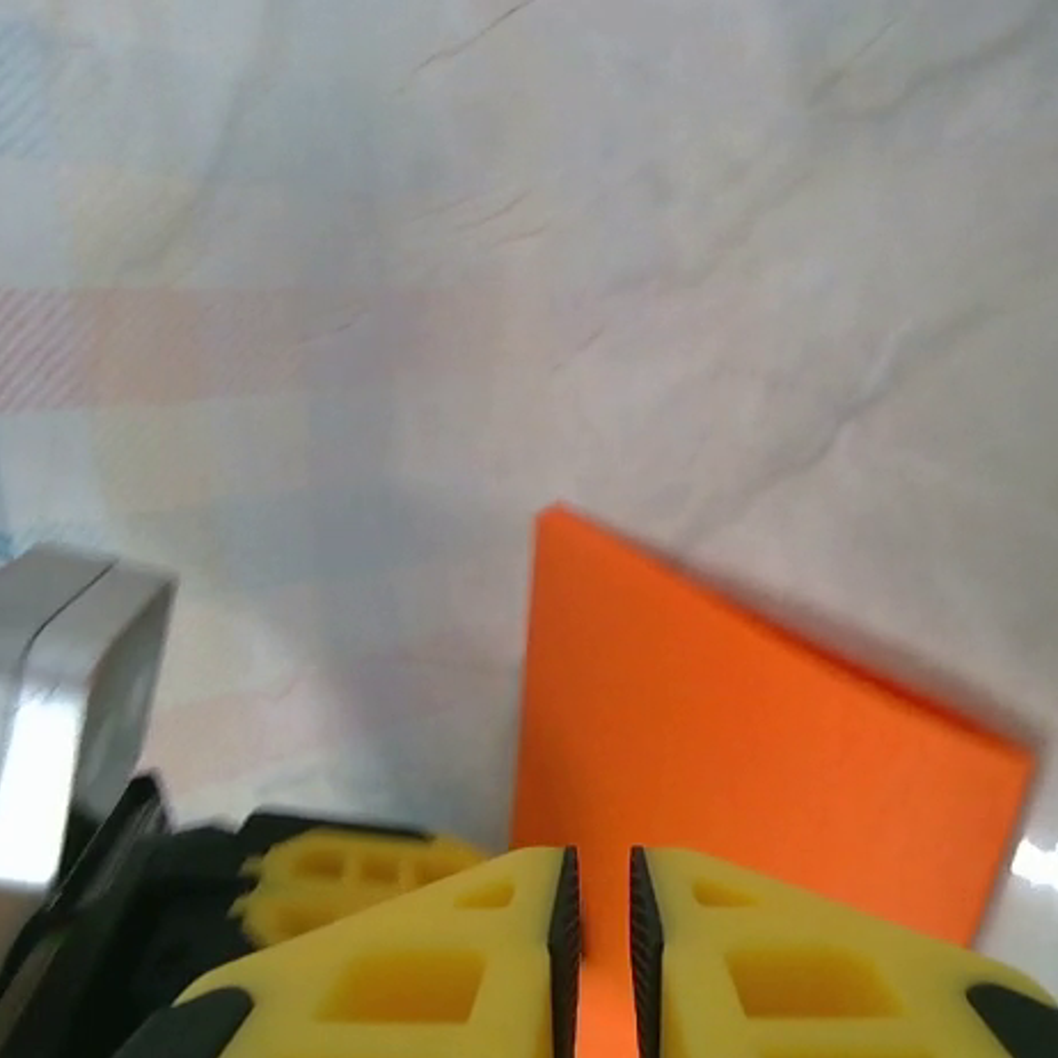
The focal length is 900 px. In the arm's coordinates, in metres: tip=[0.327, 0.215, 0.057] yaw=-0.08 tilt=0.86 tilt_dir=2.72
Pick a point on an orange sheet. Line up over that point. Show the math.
Orange sheet: at (683, 727)
Where the gripper would land: (860, 753)
Gap right in the picture: about -0.034 m
Gap up in the picture: about -0.007 m, after correcting for the viewing angle (in raw pixels, the point is above the landing spot)
Picture right, in the arm's axes = (cos(yaw), sin(yaw)) = (cos(-0.08), sin(-0.08)) = (0.997, -0.080)
Picture up, in the arm's axes = (-sin(yaw), cos(yaw)) = (0.080, 0.997)
Move = gap right * picture right + gap up * picture up = -0.034 * (0.997, -0.080) + (-0.007) * (0.080, 0.997) = (-0.034, -0.004) m
Target = tip + move = (0.327, 0.215) + (-0.034, -0.004) = (0.293, 0.211) m
Distance to move = sqrt((-0.034)^2 + (-0.004)^2) = 0.034 m
Lined up already (within 0.02 m)? 0.034 >= 0.02, so no
